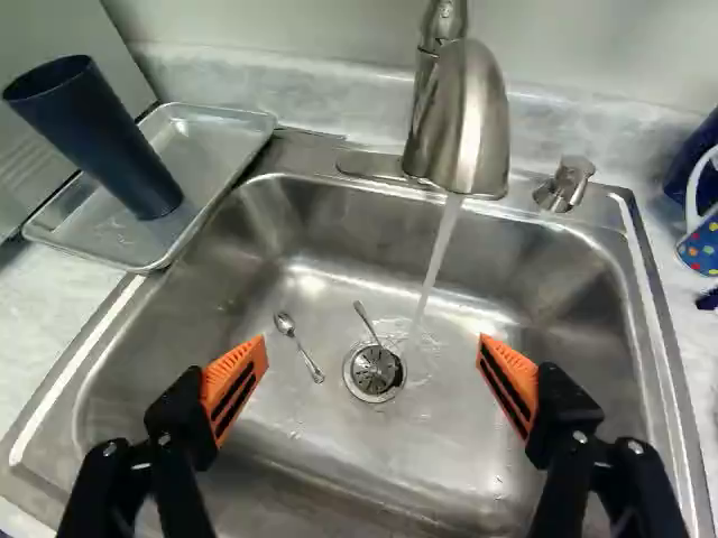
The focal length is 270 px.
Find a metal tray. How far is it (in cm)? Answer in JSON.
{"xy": [213, 135], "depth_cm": 45.5}
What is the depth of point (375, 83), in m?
0.387
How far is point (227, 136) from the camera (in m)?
0.449
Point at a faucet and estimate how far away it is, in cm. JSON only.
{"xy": [465, 123], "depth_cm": 14.7}
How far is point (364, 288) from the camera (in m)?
0.534
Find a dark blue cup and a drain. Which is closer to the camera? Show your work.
Dark blue cup: pixel (100, 139), depth ~ 26.7 cm
Drain: pixel (375, 370), depth ~ 47.4 cm
Compare the depths: 26.7 < 47.4
Closer: dark blue cup
